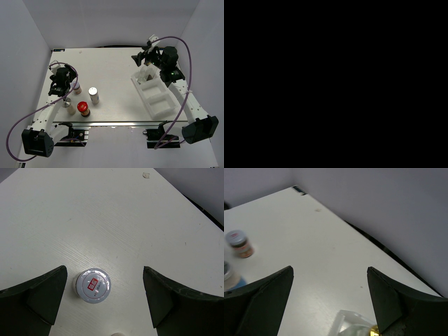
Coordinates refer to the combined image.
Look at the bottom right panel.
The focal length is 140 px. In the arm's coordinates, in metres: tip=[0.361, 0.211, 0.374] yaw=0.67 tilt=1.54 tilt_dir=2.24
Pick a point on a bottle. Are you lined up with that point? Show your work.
Bottle: at (351, 325)
Where the gripper would land if lowered straight down: (318, 327)
Gap right in the picture: about 0.109 m
Gap up in the picture: about 0.008 m
Picture right, in the arm's axes = (cos(yaw), sin(yaw)) = (cos(0.67), sin(0.67)) = (0.784, 0.621)
Picture up, in the arm's axes = (-sin(yaw), cos(yaw)) = (-0.621, 0.784)
Move = gap right * picture right + gap up * picture up = 0.109 * (0.784, 0.621) + 0.008 * (-0.621, 0.784) = (0.080, 0.074) m
Target = tip + move = (0.361, 0.211) + (0.080, 0.074) = (0.441, 0.285) m
Distance to move = sqrt(0.080^2 + 0.074^2) = 0.109 m
Lined up (within 0.02 m)? 0.109 >= 0.02, so no
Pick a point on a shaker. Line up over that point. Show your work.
Shaker: at (227, 271)
Where the gripper would land if lowered straight down: (318, 327)
Gap right in the picture: about -0.256 m
Gap up in the picture: about 0.104 m
Picture right, in the arm's axes = (cos(yaw), sin(yaw)) = (cos(0.67), sin(0.67)) = (0.784, 0.621)
Picture up, in the arm's axes = (-sin(yaw), cos(yaw)) = (-0.621, 0.784)
Move = gap right * picture right + gap up * picture up = -0.256 * (0.784, 0.621) + 0.104 * (-0.621, 0.784) = (-0.265, -0.077) m
Target = tip + move = (0.361, 0.211) + (-0.265, -0.077) = (0.096, 0.134) m
Distance to move = sqrt((-0.265)^2 + (-0.077)^2) = 0.276 m
Already lined up (within 0.02 m)? 0.276 >= 0.02, so no
